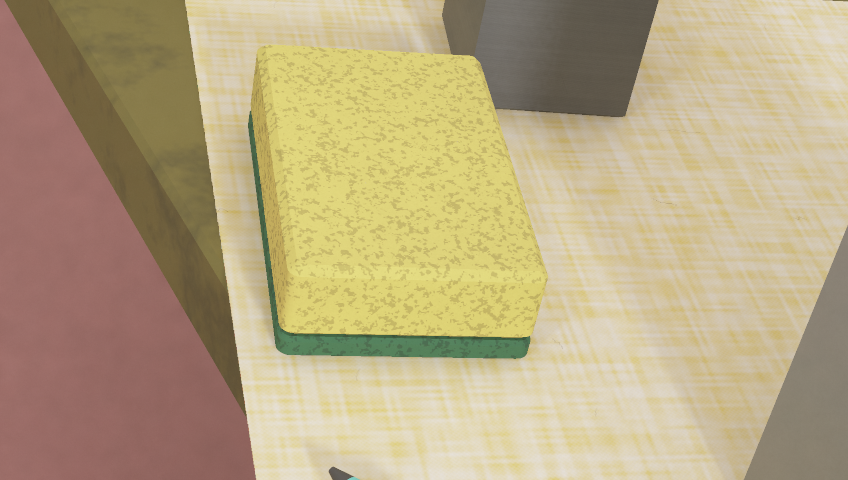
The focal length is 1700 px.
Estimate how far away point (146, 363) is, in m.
1.651
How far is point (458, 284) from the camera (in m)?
0.390
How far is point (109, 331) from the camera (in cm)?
167.7
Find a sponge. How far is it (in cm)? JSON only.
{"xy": [389, 207], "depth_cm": 40.3}
